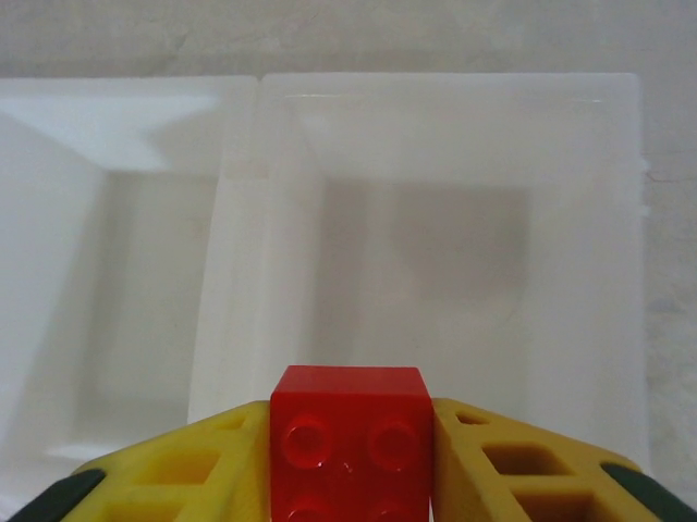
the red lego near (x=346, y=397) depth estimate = 8 cm.
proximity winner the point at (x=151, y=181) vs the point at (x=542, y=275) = The point at (x=542, y=275).
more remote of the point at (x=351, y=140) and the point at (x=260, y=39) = The point at (x=260, y=39).
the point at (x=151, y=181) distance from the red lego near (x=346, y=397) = 20 cm.
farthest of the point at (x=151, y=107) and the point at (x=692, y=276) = The point at (x=692, y=276).
